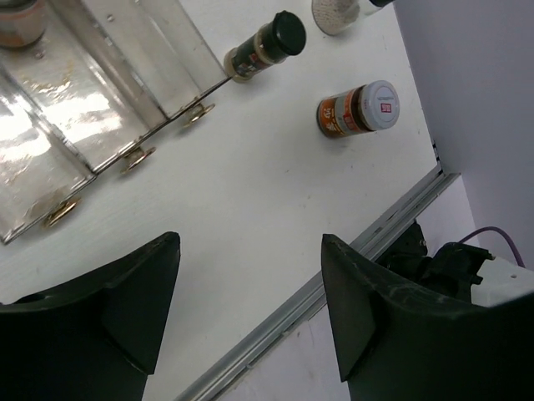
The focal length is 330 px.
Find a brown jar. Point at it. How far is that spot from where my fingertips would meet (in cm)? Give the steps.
Where the fingertips would meet: pixel (248, 240), depth ~ 14.9 cm
Brown jar: pixel (365, 109), depth ~ 40.0 cm
Ahead = object depth - fingertip depth = 40.0 - 14.9 = 25.1 cm
Right of the fingertips ~ 13.4 cm
Down from the fingertips ~ -13.2 cm
Total distance = sqrt(ahead**2 + right**2 + down**2) = sqrt(25.1**2 + 13.4**2 + (-13.2)**2) = 31.4 cm
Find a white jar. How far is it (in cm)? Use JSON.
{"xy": [335, 16], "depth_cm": 44.8}
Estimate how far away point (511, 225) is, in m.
0.675
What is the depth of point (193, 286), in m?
0.379
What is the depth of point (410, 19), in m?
0.600
